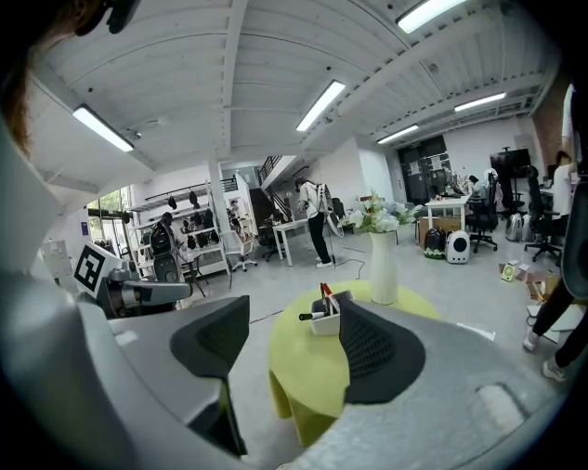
* **the spot at (194, 195) camera depth:** 234 cm
* **black marker in view:** Yes
* **point-to-point distance the spot at (189, 177)–the spot at (176, 157):** 423 cm
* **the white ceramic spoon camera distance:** Not in view
